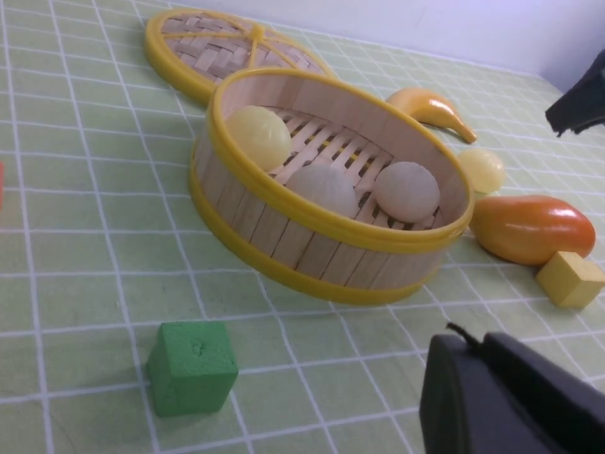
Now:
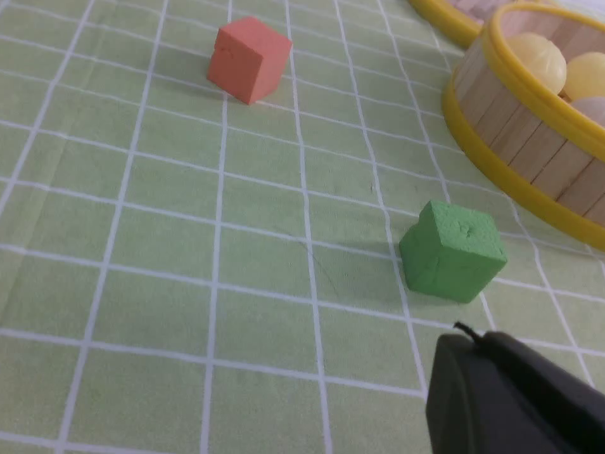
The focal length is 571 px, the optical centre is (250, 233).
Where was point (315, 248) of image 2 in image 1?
[52, 402]
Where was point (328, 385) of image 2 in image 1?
out of view
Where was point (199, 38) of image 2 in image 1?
out of view
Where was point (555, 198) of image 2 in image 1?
[293, 268]
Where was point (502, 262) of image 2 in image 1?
[233, 373]
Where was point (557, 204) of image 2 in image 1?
[296, 272]
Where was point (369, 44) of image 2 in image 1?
[108, 127]
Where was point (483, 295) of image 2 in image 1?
[232, 395]
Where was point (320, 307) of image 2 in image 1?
out of view
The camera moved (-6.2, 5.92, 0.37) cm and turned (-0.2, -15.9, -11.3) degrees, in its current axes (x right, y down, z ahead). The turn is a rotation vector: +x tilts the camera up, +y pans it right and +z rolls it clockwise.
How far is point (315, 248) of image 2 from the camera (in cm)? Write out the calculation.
Same point in image 1: (52, 402)
Lens distortion: small
Corrected for the turn = (52, 402) rotated by (0.2, 15.9, 11.3) degrees = (190, 365)
Shift in x = 190 - 315 = -125 px
Pixels from centre = 190 - 250 = -60 px
Depth = (focal length * move right - pixels from centre * move ahead) / shift = (571 * (-6.2) - (-60) * 0.37) / (-125) = (-3540.2 - (-22.2)) / (-125) = -3518 / (-125) = 28.1 cm
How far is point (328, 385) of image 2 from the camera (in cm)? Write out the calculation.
Same point in image 1: out of view, so can't triangulate
Depth by eye: about 23.2 cm
